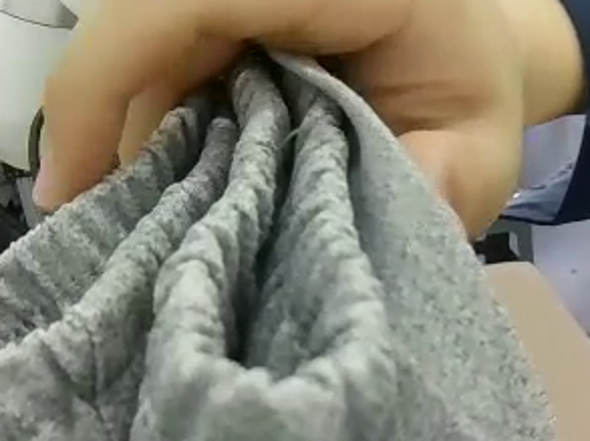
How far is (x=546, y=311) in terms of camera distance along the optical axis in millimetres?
812

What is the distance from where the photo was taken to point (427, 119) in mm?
154

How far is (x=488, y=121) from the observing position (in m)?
0.15

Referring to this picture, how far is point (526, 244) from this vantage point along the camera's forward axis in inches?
83.59

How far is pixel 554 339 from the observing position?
2.510ft

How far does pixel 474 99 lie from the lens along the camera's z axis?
0.15m

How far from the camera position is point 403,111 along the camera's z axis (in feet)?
0.50
